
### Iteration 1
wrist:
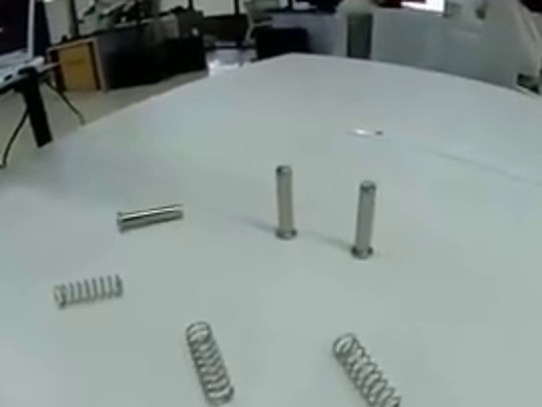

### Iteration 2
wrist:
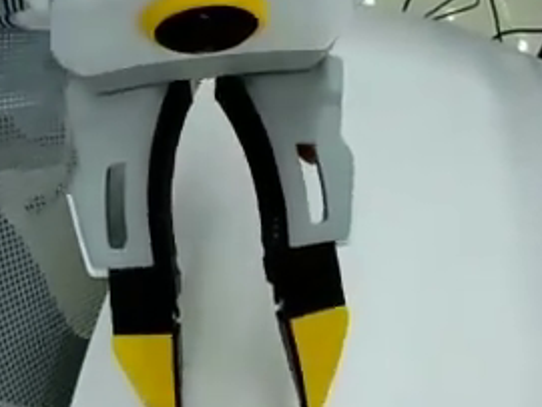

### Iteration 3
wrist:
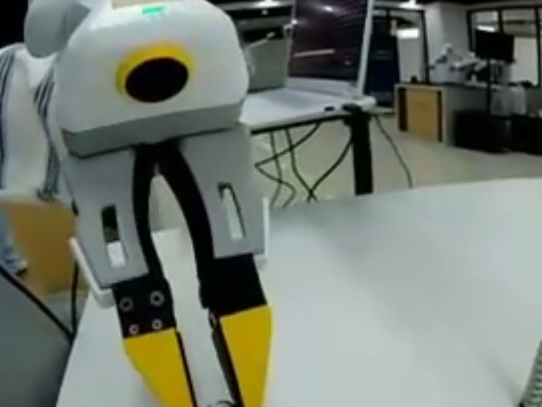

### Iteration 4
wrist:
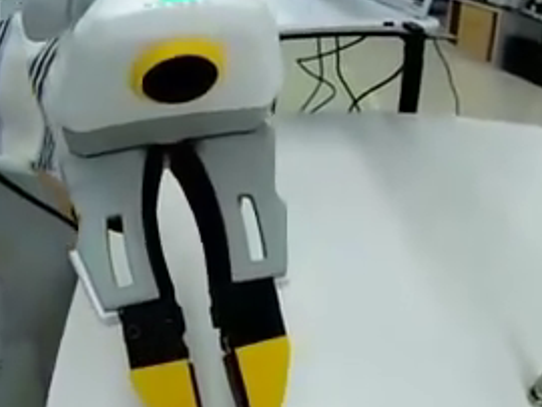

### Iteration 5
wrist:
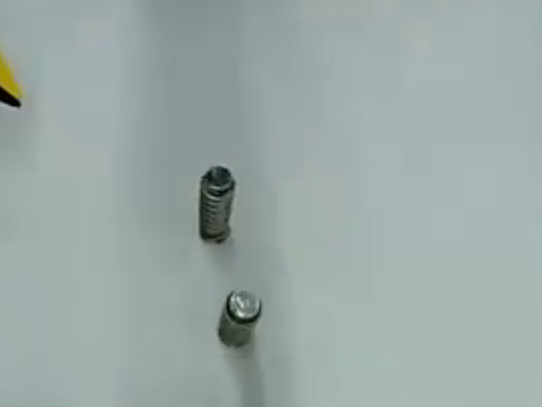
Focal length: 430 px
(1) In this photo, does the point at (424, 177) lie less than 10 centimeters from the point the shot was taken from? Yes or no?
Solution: No
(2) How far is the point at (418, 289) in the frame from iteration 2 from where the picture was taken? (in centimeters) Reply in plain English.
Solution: The depth at the point at (418, 289) in the frame from iteration 2 is 25.2 centimeters.
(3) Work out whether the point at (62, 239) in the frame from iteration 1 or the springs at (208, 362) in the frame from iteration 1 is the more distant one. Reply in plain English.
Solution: Comparing the springs at (208, 362) in the frame from iteration 1 and the point at (62, 239) in the frame from iteration 1, the more distant object is the point at (62, 239) in the frame from iteration 1.
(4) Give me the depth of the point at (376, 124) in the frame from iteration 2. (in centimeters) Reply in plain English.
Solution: The depth at the point at (376, 124) in the frame from iteration 2 is 33.8 centimeters.
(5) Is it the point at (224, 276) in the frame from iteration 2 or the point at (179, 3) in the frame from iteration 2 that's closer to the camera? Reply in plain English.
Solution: Looking at the point at (224, 276) in the frame from iteration 2 and the point at (179, 3) in the frame from iteration 2, what sits nearer the lens is the point at (179, 3) in the frame from iteration 2.
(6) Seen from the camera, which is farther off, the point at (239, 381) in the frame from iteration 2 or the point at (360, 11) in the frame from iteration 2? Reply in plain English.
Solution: Depth comparison of the point at (239, 381) in the frame from iteration 2 and the point at (360, 11) in the frame from iteration 2: the farther is the point at (360, 11) in the frame from iteration 2.
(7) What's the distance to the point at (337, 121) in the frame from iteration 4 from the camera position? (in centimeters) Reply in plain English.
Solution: The picture puts the point at (337, 121) in the frame from iteration 4 at a depth of 56.1 centimeters.
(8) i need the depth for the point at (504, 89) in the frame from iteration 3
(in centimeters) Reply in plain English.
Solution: In camera coordinates, the point at (504, 89) in the frame from iteration 3 has a depth of 444.7 centimeters.
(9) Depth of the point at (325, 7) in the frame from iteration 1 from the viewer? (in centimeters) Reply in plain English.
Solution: Seen from the camera, the point at (325, 7) in the frame from iteration 1 lies at a depth of 502.0 centimeters.
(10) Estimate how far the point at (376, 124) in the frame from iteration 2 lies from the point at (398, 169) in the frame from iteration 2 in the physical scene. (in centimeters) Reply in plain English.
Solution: Measured in 3D, the distance from the point at (398, 169) in the frame from iteration 2 to the point at (376, 124) in the frame from iteration 2 is 4.8 centimeters.
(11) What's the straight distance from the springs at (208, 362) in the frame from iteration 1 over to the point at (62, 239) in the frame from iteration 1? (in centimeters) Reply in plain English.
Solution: The distance from the springs at (208, 362) in the frame from iteration 1 to the point at (62, 239) in the frame from iteration 1 is 22.2 centimeters.
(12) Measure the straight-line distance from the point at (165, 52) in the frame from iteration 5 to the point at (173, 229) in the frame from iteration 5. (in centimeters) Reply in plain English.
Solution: The direct distance between the point at (165, 52) in the frame from iteration 5 and the point at (173, 229) in the frame from iteration 5 works out to 14.7 centimeters.
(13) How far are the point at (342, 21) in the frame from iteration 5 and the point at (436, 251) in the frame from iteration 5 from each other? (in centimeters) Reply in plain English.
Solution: A straight line from the point at (342, 21) in the frame from iteration 5 to the point at (436, 251) in the frame from iteration 5 would be 21.8 centimeters long.
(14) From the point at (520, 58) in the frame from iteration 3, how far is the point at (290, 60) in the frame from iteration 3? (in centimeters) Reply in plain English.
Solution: Measured in 3D, the distance from the point at (520, 58) in the frame from iteration 3 to the point at (290, 60) in the frame from iteration 3 is 587.4 centimeters.
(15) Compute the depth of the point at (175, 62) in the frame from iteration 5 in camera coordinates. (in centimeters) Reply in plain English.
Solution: The depth at the point at (175, 62) in the frame from iteration 5 is 29.4 centimeters.
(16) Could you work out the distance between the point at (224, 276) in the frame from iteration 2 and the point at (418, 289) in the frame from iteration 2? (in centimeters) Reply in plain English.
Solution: The point at (224, 276) in the frame from iteration 2 and the point at (418, 289) in the frame from iteration 2 are 12.1 centimeters apart.
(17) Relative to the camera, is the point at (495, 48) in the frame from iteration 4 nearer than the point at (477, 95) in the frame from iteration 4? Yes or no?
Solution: No
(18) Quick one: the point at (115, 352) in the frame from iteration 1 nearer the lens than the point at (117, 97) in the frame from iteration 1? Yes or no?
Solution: Yes
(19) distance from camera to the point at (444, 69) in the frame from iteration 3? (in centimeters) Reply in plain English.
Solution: The camera's distance to the point at (444, 69) in the frame from iteration 3 comes out to 512.8 centimeters.
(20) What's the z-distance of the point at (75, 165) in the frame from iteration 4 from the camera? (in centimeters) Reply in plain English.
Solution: The point at (75, 165) in the frame from iteration 4 lies at roughly 14.9 centimeters from the camera.
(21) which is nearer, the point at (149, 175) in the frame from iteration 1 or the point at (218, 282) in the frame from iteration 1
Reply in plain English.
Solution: In the depth comparison of the point at (149, 175) in the frame from iteration 1 and the point at (218, 282) in the frame from iteration 1, the closer one is the point at (218, 282) in the frame from iteration 1.
